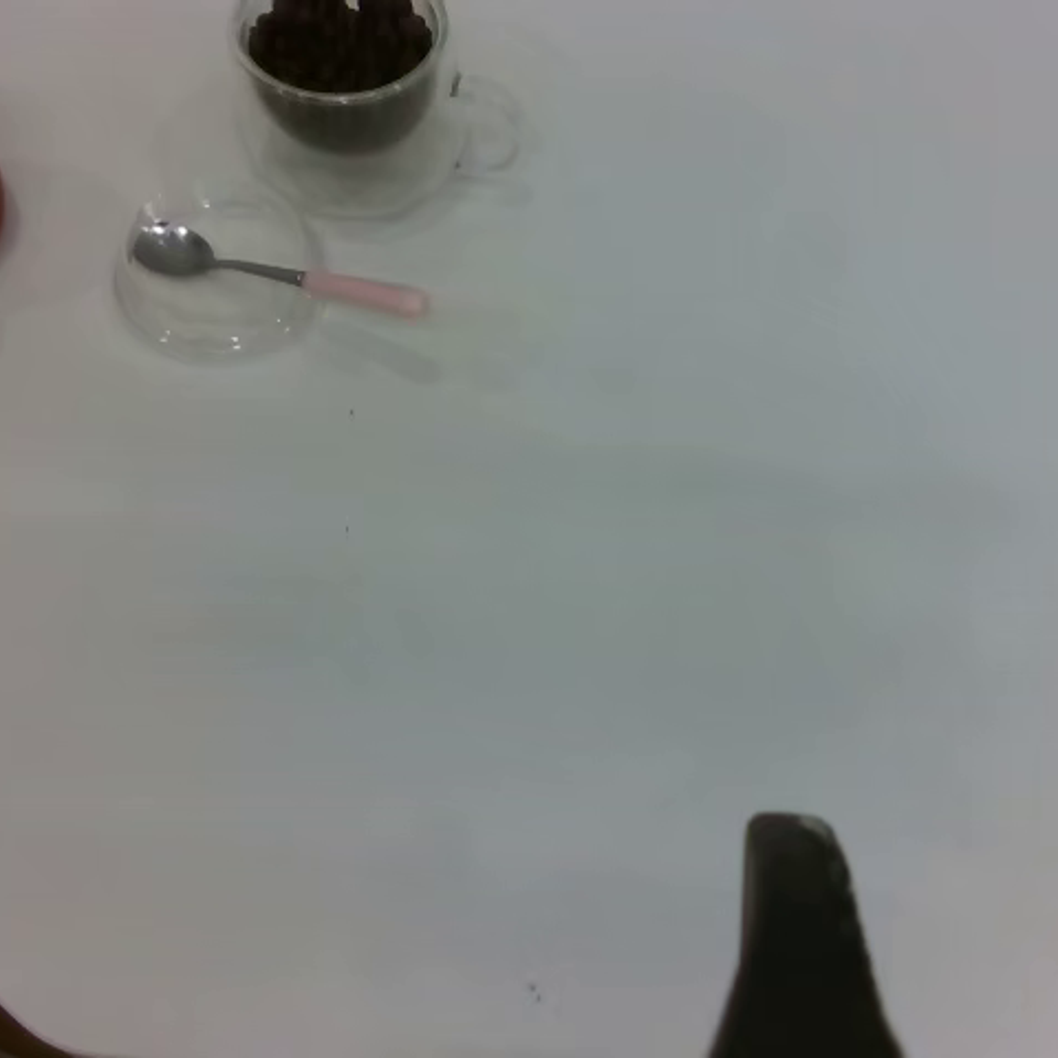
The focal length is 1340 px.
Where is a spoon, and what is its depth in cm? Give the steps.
Position in the image: (175, 252)
Endpoints: (133, 243), (426, 294)
Span in pixels = √((426 - 133)² + (294 - 243)²) = 297 px
Real span ≈ 12.6 cm
Depth = focal length × real span / span in pixels = 1340 × 12.6 / 297 = 56.8 cm
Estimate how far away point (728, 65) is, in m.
0.652
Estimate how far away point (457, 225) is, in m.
0.596
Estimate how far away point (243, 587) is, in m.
0.508
